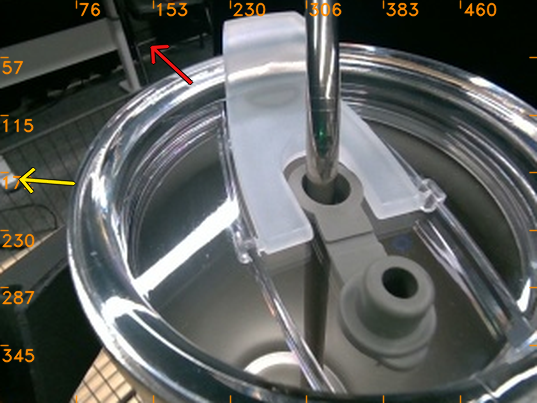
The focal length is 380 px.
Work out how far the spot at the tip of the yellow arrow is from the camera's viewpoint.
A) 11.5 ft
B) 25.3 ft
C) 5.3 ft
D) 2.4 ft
C
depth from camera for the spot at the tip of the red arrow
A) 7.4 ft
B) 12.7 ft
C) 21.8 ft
A
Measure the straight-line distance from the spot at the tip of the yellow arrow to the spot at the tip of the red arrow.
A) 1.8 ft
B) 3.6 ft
B
